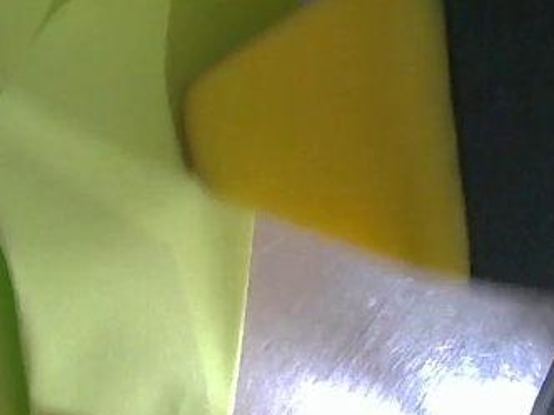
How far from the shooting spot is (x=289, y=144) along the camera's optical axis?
0.077 metres

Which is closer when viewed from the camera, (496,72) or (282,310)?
(496,72)

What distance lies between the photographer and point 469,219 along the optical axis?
0.069 m

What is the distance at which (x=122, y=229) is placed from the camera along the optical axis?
8.2 centimetres

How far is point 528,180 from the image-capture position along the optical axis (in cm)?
6.7

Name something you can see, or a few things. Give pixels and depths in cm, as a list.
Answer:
- paper plane [95,270]: 7.8 cm

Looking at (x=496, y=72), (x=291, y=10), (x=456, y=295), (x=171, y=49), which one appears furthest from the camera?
(x=456, y=295)

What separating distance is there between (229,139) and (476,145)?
0.102 feet

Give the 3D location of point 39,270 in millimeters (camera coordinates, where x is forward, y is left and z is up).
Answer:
(72, 27, -7)

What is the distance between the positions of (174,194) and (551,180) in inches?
1.82

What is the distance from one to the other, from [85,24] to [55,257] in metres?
0.028

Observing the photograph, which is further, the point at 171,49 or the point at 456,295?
the point at 456,295

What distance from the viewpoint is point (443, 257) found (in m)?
0.070

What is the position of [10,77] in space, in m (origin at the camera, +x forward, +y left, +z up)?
(0.070, 0.029, 0.014)

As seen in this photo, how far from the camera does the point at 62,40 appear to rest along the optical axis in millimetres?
75

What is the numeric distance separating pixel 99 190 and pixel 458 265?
42 millimetres

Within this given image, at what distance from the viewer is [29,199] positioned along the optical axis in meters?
0.071

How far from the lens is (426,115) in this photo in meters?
0.066
